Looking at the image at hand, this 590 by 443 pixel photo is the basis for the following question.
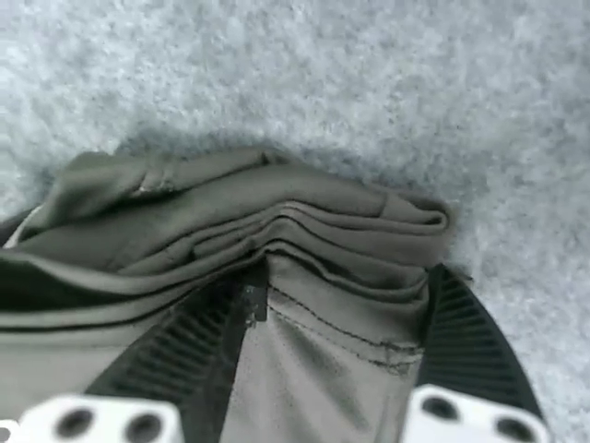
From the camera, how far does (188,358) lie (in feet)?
0.302

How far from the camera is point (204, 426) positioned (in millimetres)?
86

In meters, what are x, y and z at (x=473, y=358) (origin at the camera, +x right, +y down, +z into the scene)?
(0.038, 0.030, 0.088)

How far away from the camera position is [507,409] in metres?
0.074

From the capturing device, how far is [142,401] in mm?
79

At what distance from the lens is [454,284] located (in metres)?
0.112

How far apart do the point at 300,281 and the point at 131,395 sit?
0.185 ft

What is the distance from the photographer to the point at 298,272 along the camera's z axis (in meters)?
0.123

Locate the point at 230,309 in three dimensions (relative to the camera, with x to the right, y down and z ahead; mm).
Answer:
(-16, 24, 110)

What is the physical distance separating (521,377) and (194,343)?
6.8 centimetres

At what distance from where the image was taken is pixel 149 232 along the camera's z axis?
11.9cm

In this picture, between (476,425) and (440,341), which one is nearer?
(476,425)

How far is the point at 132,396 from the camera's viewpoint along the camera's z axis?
0.080 metres

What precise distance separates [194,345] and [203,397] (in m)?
0.014

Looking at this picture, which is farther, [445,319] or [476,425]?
[445,319]

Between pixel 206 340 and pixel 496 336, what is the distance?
0.065m

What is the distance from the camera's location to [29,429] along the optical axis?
70 mm

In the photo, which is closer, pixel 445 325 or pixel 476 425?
pixel 476 425

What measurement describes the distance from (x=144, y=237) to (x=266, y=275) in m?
0.036

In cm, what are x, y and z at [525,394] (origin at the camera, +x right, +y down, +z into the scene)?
(4.4, 3.3, 7.8)
